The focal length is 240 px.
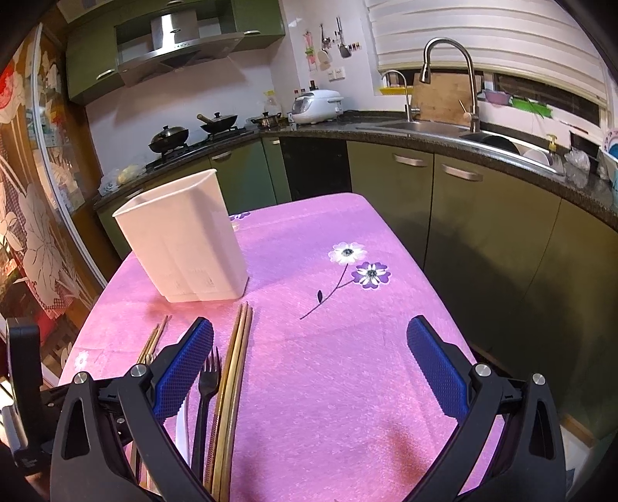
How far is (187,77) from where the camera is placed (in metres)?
1.427

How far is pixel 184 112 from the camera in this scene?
1569 millimetres

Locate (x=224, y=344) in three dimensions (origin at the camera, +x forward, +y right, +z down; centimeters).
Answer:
(24.2, -9.3, 10.0)

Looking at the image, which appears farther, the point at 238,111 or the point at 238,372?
the point at 238,111

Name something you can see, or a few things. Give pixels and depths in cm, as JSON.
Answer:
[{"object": "pink cloth", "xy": [328, 348], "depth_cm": 22.1}]

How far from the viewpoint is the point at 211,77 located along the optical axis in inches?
60.97

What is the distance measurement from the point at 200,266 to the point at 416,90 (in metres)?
1.340

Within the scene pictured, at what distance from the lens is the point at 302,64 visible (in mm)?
1480

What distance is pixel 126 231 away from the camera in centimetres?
23.1

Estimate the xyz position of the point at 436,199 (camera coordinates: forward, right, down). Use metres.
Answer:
(0.665, 0.409, -0.176)

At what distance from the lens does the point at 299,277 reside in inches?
12.39

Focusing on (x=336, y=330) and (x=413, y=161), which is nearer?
(x=336, y=330)

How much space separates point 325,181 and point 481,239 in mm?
796

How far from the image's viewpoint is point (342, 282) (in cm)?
29.3

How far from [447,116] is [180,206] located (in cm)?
120.3

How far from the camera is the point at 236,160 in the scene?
1518 mm

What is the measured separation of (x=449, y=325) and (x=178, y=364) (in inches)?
9.53

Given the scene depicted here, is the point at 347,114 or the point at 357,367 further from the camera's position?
the point at 347,114
